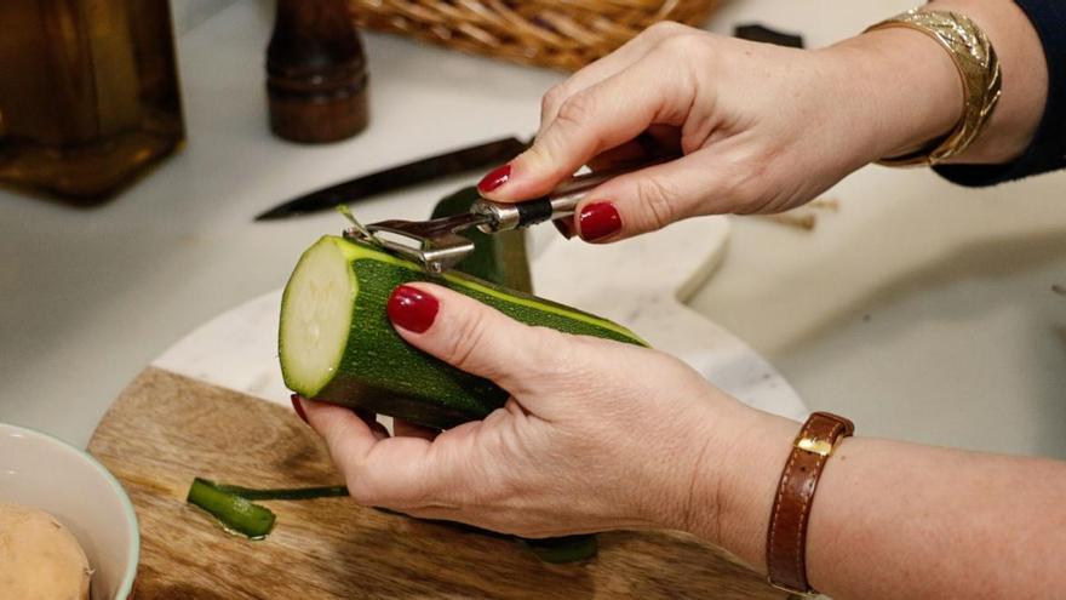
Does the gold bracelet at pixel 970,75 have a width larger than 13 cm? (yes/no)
No
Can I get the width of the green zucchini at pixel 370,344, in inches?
2.1 in
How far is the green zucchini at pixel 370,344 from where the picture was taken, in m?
0.649 m
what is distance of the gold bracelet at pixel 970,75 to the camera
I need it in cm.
78.1 cm
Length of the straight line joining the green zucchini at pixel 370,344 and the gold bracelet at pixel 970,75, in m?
0.290 m
